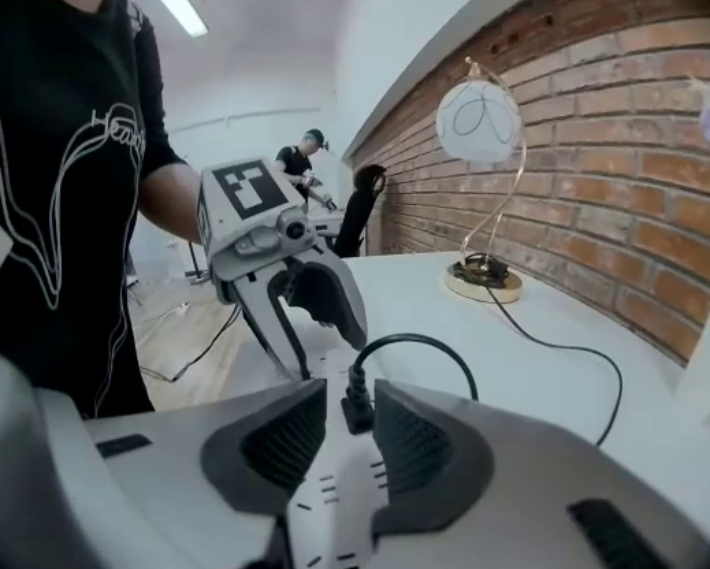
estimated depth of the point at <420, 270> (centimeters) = 47.9
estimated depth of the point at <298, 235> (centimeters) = 18.2
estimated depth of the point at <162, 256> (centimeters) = 213.1
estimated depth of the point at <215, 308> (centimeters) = 159.3
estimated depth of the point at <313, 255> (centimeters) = 19.8
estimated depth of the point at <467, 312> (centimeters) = 29.9
